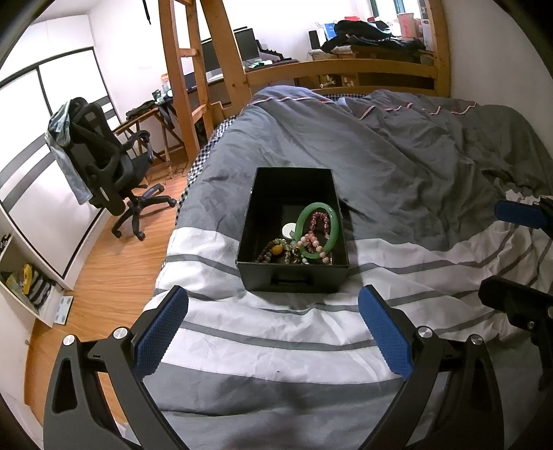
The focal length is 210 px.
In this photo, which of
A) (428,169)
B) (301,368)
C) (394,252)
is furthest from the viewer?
(428,169)

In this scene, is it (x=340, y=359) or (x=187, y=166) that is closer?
(x=340, y=359)

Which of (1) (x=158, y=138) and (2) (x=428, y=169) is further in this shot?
(1) (x=158, y=138)

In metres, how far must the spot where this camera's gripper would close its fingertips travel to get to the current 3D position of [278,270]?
0.089

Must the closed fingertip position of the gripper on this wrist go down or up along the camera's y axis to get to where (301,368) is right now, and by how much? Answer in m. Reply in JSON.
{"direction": "down", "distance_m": 0.093}

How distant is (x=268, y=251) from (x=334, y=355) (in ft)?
0.527

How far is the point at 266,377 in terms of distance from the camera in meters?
0.154

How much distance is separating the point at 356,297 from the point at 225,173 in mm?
297

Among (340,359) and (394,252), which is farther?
(394,252)

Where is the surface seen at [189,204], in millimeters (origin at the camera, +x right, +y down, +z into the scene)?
(-136, -41, 321)

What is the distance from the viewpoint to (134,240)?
51.82 inches

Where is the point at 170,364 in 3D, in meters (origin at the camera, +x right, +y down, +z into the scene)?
(-0.095, 0.122, 0.149)

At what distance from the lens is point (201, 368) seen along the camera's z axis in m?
0.151

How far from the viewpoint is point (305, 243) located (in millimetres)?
278

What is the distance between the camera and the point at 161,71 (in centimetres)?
151.4

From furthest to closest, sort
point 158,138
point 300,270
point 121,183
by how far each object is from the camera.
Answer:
point 158,138 → point 121,183 → point 300,270

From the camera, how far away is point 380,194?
33.1 cm

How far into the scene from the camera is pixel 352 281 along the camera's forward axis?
247mm

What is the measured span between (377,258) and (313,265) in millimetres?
105

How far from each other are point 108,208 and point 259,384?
147.4cm

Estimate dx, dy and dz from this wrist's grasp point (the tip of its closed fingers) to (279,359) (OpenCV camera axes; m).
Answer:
(0.005, 0.087, 0.044)

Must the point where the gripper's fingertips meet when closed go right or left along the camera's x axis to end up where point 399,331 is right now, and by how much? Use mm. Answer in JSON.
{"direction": "right", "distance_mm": 50}

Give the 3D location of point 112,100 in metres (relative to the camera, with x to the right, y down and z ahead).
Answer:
(-1.939, -1.552, 1.634)

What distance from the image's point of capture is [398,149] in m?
0.382

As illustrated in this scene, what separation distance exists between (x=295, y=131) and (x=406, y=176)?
0.952 ft

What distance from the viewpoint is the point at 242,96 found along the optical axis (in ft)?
2.674

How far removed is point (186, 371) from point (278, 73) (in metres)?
1.017
